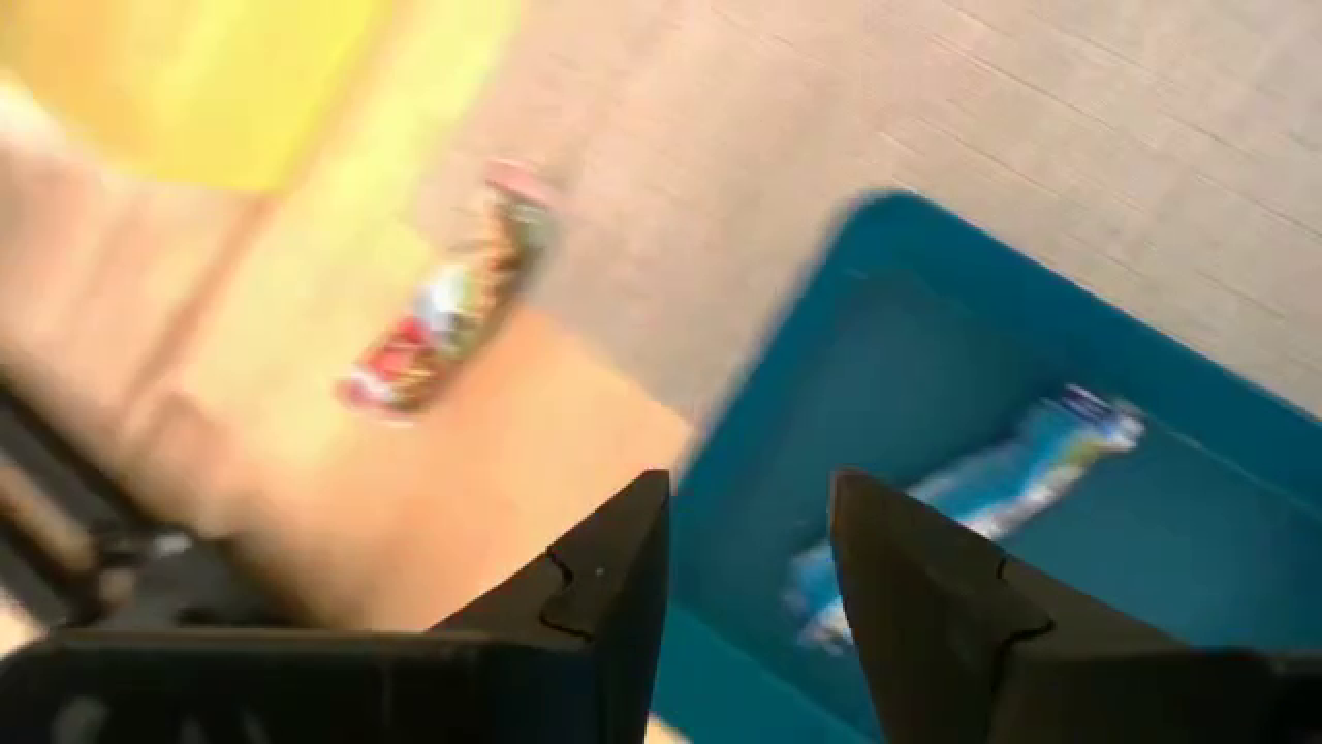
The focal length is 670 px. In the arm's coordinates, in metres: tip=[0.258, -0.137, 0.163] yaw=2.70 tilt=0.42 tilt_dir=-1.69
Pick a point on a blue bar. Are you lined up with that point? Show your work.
Blue bar: pixel (971, 503)
Where the gripper would land: (751, 445)
Offset right in the picture ≈ 0.084 m
Offset up in the picture ≈ -0.021 m
Picture right, in the arm's axes = (cos(yaw), sin(yaw)) = (cos(2.70), sin(2.70)) = (-0.904, 0.427)
Picture up, in the arm's axes = (-sin(yaw), cos(yaw)) = (-0.427, -0.904)
Move = offset right · picture right + offset up · picture up = 0.084 · (-0.904, 0.427) + (-0.021) · (-0.427, -0.904) = (-0.067, 0.055) m
New position = tip + move = (0.258, -0.137) + (-0.067, 0.055) = (0.191, -0.082) m
Length of the move = √((-0.067)² + 0.055²) = 0.087 m
Lined up (within 0.02 m)? 0.087 ≥ 0.02, so no
